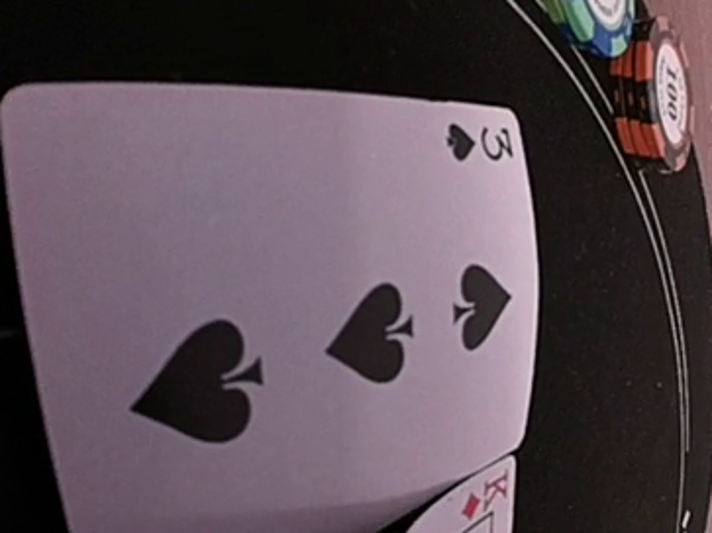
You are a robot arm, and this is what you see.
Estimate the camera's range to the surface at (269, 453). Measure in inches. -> about 3.0 inches
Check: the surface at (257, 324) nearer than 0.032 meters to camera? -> no
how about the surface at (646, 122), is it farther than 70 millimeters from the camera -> yes
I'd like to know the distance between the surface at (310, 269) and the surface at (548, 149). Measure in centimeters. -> about 6.5 centimeters
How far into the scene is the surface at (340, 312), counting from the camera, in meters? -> about 0.083 meters
